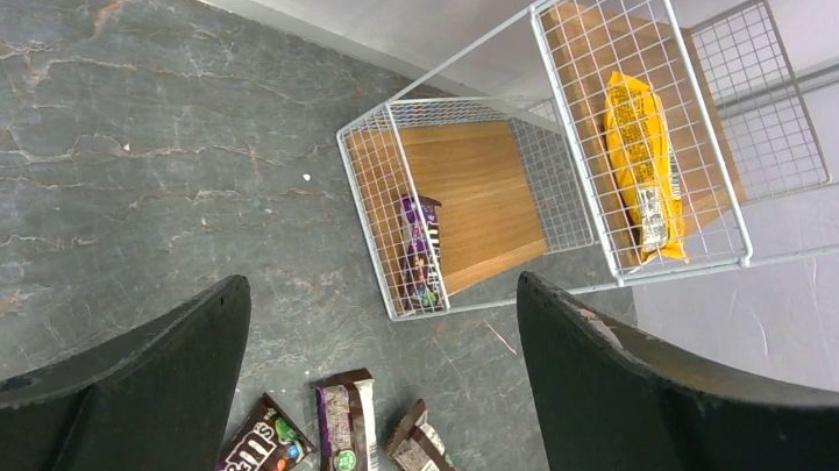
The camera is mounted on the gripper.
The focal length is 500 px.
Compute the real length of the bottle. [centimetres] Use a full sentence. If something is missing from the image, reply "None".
None
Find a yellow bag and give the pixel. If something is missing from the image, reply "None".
644,166
